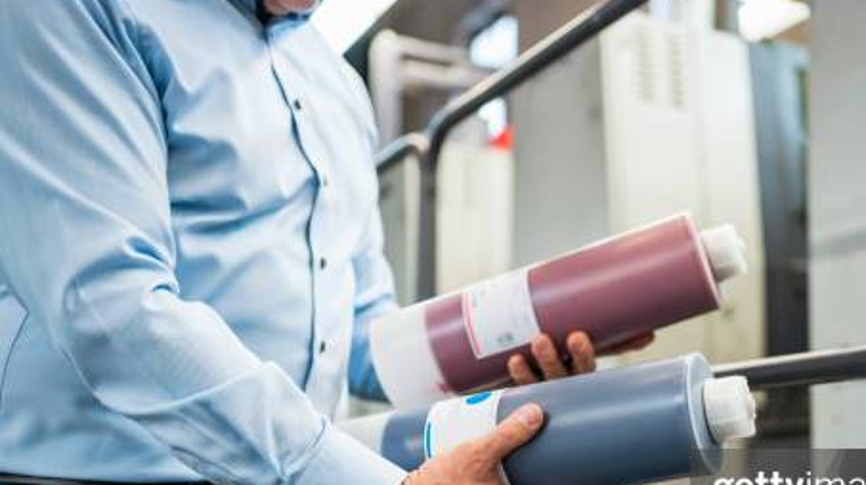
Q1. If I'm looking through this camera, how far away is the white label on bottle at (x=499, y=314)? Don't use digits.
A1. one hundred twenty-six centimetres

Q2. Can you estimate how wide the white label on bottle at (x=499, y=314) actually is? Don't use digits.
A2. seven centimetres

